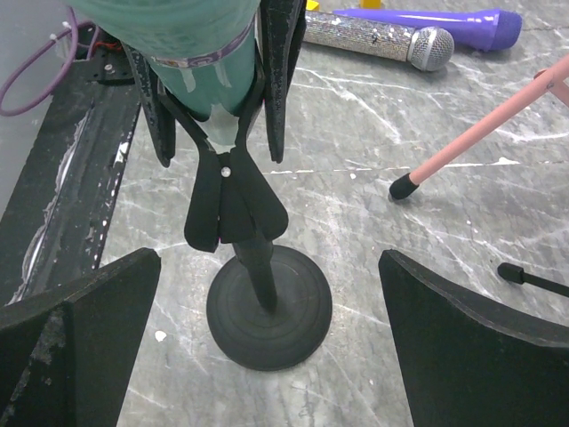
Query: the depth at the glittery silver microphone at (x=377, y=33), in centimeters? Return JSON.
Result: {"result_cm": 47.2}
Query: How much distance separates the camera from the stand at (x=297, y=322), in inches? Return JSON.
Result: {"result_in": 12.7}
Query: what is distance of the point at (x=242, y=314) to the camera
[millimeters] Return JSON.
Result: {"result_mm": 332}
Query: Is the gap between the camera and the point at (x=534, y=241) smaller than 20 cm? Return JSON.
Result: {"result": false}
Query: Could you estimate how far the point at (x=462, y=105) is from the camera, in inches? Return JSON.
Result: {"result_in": 17.9}
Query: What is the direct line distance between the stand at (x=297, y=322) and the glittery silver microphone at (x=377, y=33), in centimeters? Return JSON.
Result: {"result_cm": 36.1}
